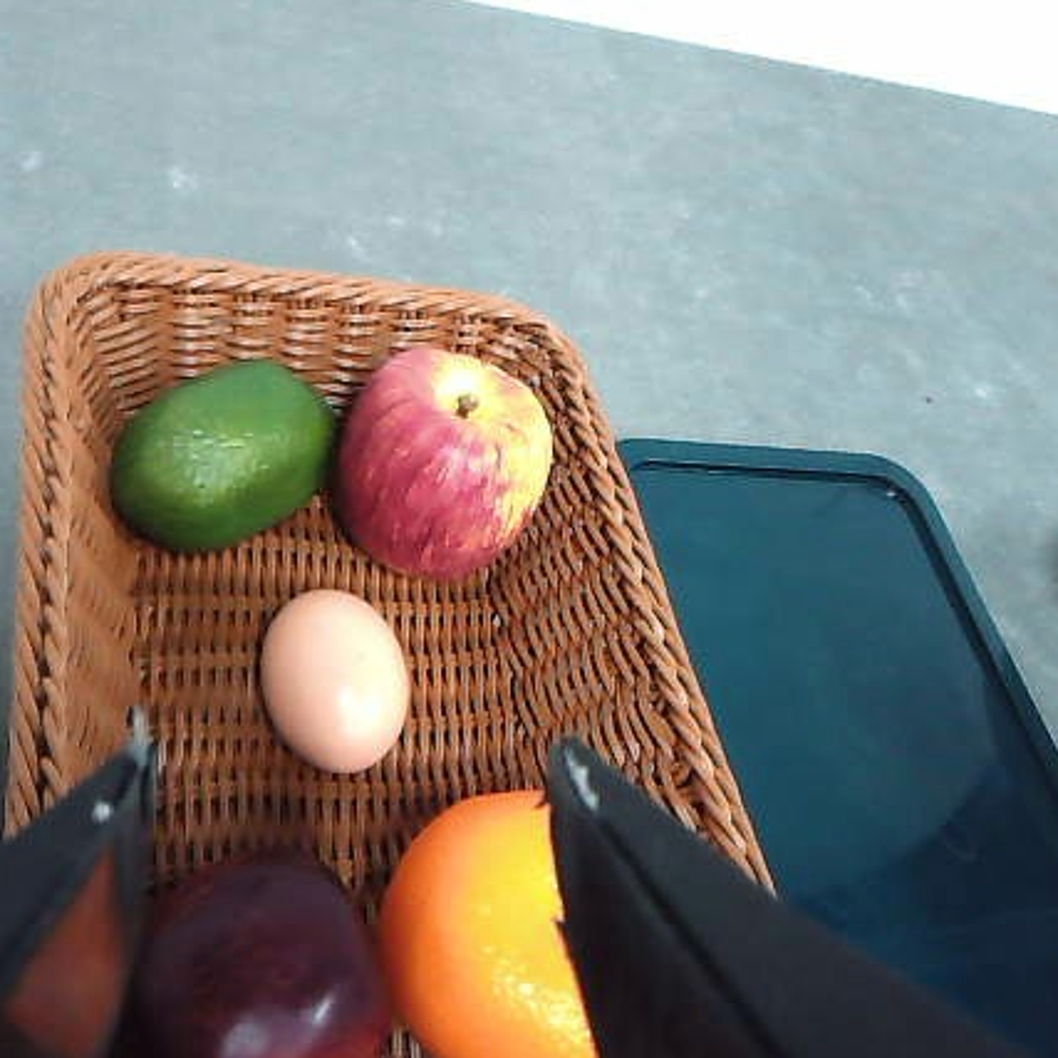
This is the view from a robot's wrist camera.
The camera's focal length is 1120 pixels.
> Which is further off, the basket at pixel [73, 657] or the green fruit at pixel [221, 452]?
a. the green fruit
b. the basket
a
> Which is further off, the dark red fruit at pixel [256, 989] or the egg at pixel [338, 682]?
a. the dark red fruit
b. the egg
b
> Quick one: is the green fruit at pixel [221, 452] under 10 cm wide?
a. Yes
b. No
a
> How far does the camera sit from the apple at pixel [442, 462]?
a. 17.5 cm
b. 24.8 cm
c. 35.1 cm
c
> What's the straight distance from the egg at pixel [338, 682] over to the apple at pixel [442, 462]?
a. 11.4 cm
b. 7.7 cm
b
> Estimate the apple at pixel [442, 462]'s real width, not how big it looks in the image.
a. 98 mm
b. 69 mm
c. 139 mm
b
